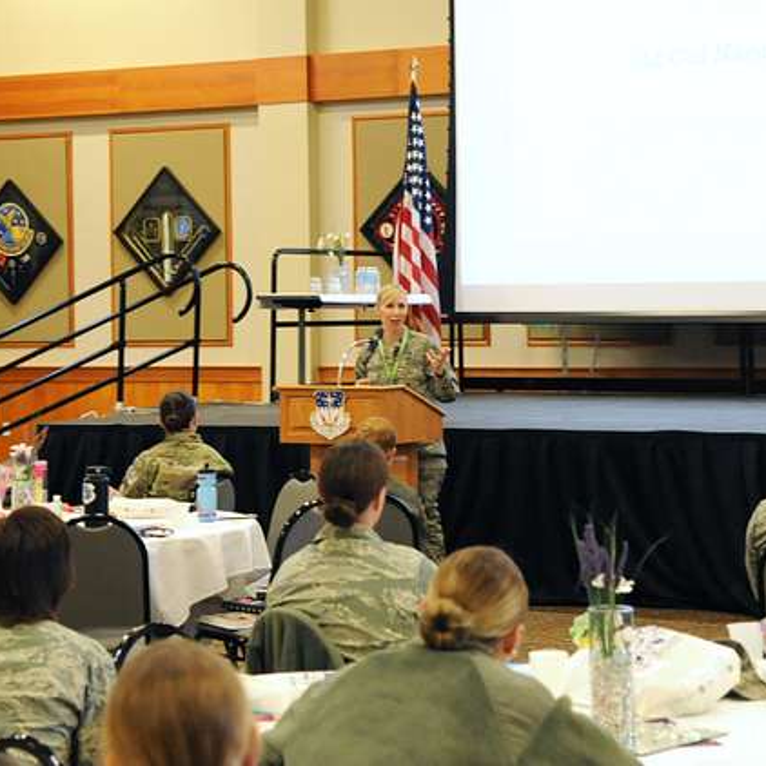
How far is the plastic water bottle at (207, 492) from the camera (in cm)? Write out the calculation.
Endpoints: (206, 469), (206, 521)
True span ~ 20.6 cm
Span in the image = 521 - 469 = 52 px
Focal length ~ 1480 px
Distance from the camera = focal length * true span / span in the image = 1480 * 20.6 / 52 = 586.3 cm
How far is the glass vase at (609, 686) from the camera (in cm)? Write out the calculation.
Endpoints: (614, 604), (618, 742)
True span ~ 24.0 cm
Span in the image = sqrt((618 - 614)**2 + (742 - 604)**2) = 138 px
Distance from the camera = focal length * true span / span in the image = 1480 * 24.0 / 138 = 257.4 cm
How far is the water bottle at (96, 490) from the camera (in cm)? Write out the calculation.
Endpoints: (97, 465), (95, 515)
True span ~ 18.1 cm
Span in the image = sqrt((97 - 95)**2 + (515 - 465)**2) = 50 px
Distance from the camera = focal length * true span / span in the image = 1480 * 18.1 / 50 = 535.8 cm
